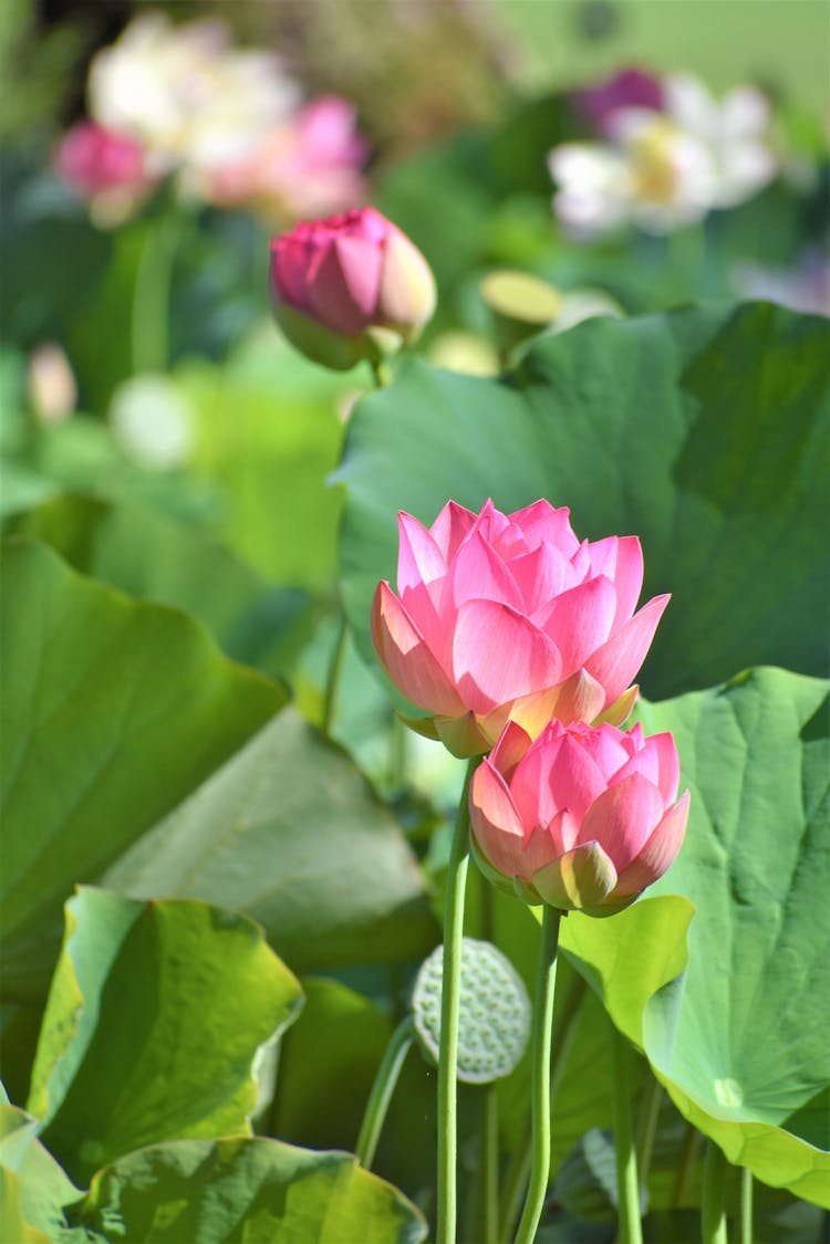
The real width of the open pink lotus bloom located at 511,623 is roughly 0.15m.
The open pink lotus bloom located at 511,623 lies at roughly 1.19m from the camera.
In reality, the lotus seed pod located at 478,1012 is 0.09m wide.
In camera coordinates, the large green leaf located at 292,854 has a depth of 1.61m.
